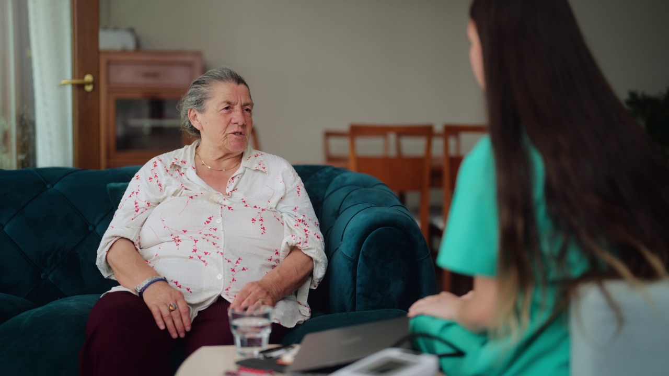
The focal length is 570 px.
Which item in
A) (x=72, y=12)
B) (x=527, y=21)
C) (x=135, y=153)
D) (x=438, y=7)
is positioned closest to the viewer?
(x=527, y=21)

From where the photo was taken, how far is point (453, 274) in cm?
369

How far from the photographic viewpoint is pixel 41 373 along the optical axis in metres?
1.40

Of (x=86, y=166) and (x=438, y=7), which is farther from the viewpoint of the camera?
(x=438, y=7)

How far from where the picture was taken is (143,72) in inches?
157

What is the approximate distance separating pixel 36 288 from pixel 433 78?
3844mm

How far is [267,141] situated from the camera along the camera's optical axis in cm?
480

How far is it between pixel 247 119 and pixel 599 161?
120 centimetres

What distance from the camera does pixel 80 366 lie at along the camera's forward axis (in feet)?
4.33

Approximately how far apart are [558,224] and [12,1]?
8.43 ft

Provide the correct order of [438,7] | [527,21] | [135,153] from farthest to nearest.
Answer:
[438,7], [135,153], [527,21]

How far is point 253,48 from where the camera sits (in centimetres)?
468

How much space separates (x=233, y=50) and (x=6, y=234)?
3120mm

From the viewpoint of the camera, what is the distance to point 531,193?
784 mm

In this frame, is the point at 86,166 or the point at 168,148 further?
the point at 168,148

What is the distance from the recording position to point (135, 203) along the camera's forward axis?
166cm

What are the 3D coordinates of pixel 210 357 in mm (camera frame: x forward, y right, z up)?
(992, -216, -295)

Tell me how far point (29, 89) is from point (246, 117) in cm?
136

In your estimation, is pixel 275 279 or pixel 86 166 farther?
pixel 86 166

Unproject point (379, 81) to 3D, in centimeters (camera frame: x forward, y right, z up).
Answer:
(490, 39, 91)

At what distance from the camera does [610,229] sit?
77 cm

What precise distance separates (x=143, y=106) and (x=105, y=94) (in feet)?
0.85

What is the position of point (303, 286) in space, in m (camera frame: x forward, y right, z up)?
(1.65, -0.09, -0.29)
